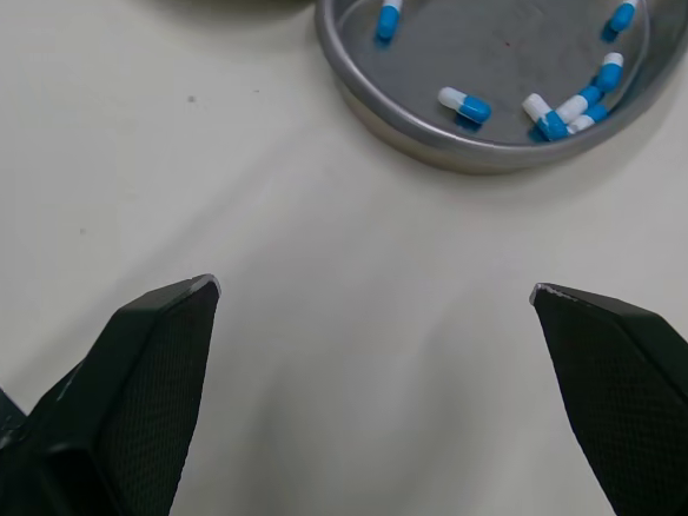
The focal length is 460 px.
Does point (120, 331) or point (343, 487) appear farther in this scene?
point (343, 487)

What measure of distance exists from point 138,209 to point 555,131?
15.1cm

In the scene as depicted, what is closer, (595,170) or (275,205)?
(275,205)

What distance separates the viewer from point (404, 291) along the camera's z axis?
0.486ft

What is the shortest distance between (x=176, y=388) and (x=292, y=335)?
65 millimetres

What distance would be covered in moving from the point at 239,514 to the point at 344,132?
0.124 m

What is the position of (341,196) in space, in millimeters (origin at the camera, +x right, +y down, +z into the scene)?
(-1, -21, 157)

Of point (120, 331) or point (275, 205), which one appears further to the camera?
point (275, 205)

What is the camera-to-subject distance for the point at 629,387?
0.069m

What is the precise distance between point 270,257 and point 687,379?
4.39 inches

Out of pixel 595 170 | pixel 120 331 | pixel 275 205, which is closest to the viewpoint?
pixel 120 331

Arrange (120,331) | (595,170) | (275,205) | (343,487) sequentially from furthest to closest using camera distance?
1. (595,170)
2. (275,205)
3. (343,487)
4. (120,331)

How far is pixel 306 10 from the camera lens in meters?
0.181

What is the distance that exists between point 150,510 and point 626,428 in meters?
0.073

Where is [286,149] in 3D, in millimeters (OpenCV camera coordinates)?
(-20, -38, 160)

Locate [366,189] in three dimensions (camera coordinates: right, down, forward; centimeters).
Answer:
(0.8, -2.4, 15.9)

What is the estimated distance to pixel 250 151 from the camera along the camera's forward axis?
6.21 inches

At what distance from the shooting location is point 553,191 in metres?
0.168

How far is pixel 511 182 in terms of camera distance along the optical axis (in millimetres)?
167

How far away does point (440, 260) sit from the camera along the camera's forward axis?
15.3cm

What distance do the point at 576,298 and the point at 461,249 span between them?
0.071 m

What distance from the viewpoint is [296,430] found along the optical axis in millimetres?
130

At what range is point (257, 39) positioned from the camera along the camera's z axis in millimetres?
173
